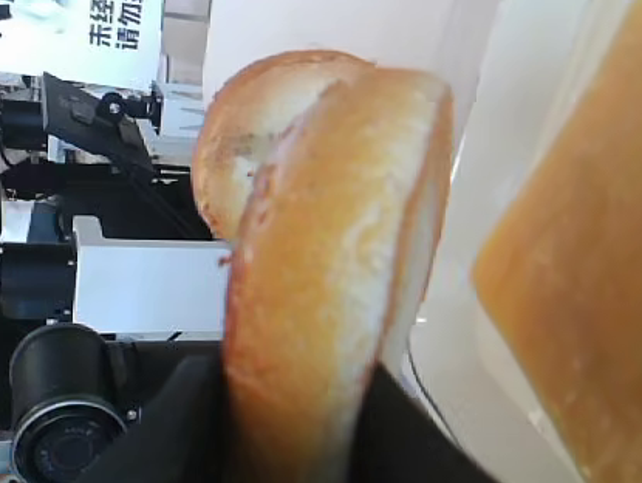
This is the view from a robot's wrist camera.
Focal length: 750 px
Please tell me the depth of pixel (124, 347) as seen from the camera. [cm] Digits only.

45.4

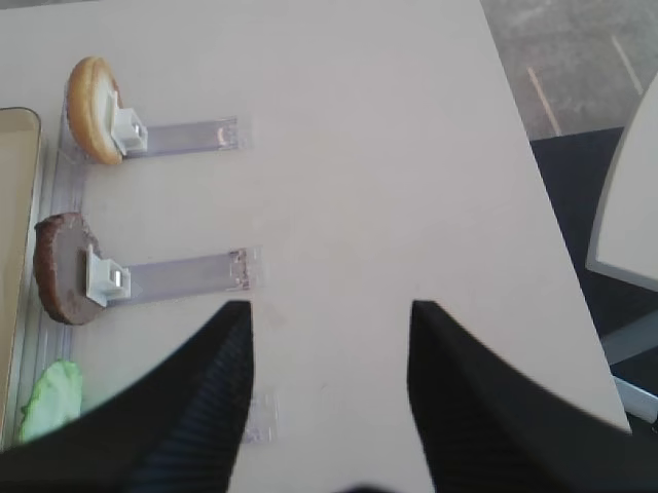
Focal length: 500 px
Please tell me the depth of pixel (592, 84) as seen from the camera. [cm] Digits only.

160.4

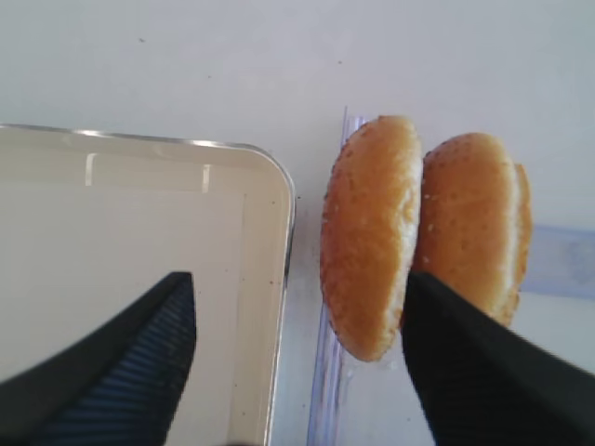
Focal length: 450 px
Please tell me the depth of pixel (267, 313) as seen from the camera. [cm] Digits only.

24.8

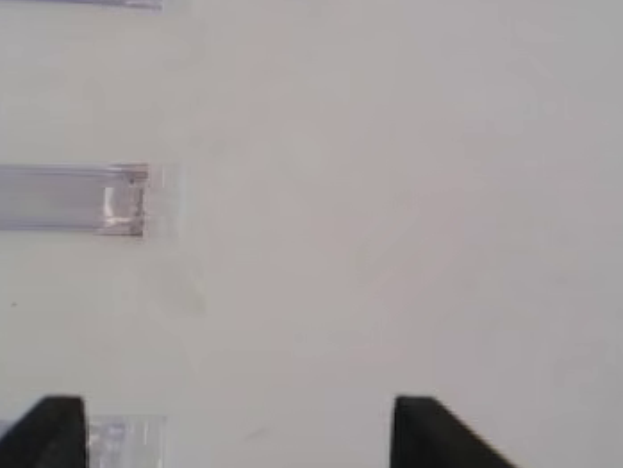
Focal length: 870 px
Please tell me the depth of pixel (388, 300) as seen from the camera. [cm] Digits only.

38.5

